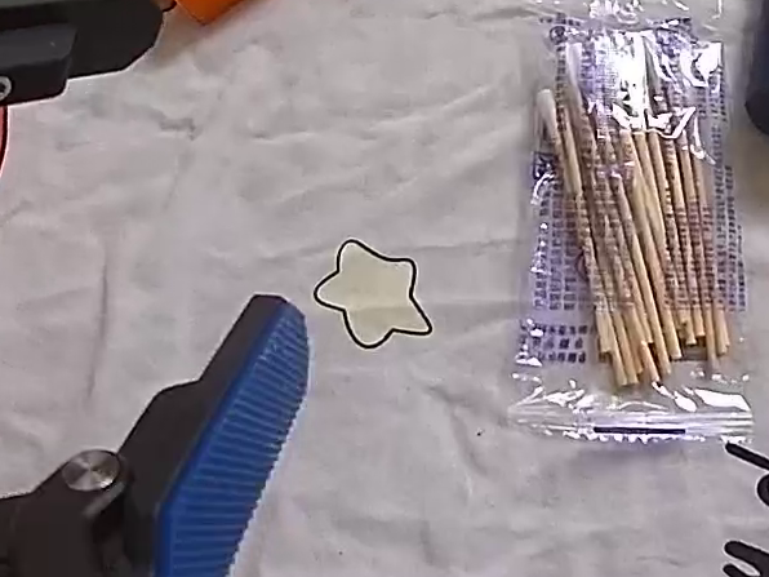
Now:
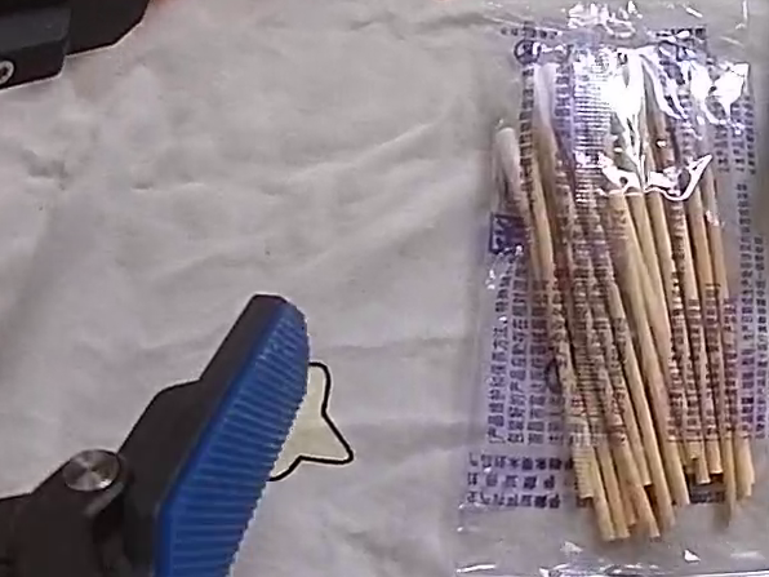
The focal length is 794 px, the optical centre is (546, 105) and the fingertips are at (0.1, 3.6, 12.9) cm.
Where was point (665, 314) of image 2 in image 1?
[660, 218]
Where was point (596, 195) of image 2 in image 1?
[611, 134]
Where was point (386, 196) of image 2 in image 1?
[455, 139]
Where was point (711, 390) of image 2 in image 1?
[695, 272]
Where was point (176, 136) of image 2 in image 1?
[286, 97]
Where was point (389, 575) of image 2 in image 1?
[458, 416]
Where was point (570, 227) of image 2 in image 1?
[592, 157]
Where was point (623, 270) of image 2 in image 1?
[631, 187]
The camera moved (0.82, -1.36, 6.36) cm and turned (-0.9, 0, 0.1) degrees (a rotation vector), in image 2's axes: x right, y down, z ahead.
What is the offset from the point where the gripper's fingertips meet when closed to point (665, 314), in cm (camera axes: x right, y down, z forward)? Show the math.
Match in image 1: (660, 218)
Lens distortion: small
Without the rotation = (660, 218) rotated by (0.9, 0, -0.1) degrees = (660, 205)
Shift in y = 205 − 314 = -109 px
Pixels from centre = 205 − 105 = 100 px
Depth = (focal length × move down − pixels from centre × move ahead) / shift = (794 × (-1.36) − 100 × 6.36) / (-109) = (-1079.84 − 636) / (-109) = -1715.84 / (-109) = 15.7 cm
Right of the camera = (x − centre x) × depth / focal length = (665 − 546) × 15.7 / 794 = 2.4 cm
Down from the camera = (y − centre y) × depth / focal length = (314 − 105) × 15.7 / 794 = 4.1 cm
From the fingertips = (right, down, depth) − fingertips = (2.4, 4.1, 15.7) − (0.1, 3.6, 12.9) = (2.3, 0.5, 2.8) cm
Between the fingers? no
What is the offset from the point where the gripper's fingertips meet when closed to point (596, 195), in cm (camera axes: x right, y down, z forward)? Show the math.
Match in image 1: (611, 134)
Lens distortion: small
Without the rotation = (611, 134) rotated by (0.9, 0, -0.1) degrees = (611, 121)
Shift in y = 121 − 195 = -74 px
Pixels from centre = 121 − 105 = 16 px
Depth = (focal length × move down − pixels from centre × move ahead) / shift = (794 × (-1.36) − 16 × 6.36) / (-74) = (-1079.84 − 101.76) / (-74) = -1181.6 / (-74) = 16.0 cm
Right of the camera = (x − centre x) × depth / focal length = (596 − 546) × 16.0 / 794 = 1.0 cm
Down from the camera = (y − centre y) × depth / focal length = (195 − 105) × 16.0 / 794 = 1.8 cm
From the fingertips = (right, down, depth) − fingertips = (1.0, 1.8, 16.0) − (0.1, 3.6, 12.9) = (0.9, -1.8, 3.1) cm
Between the fingers? no
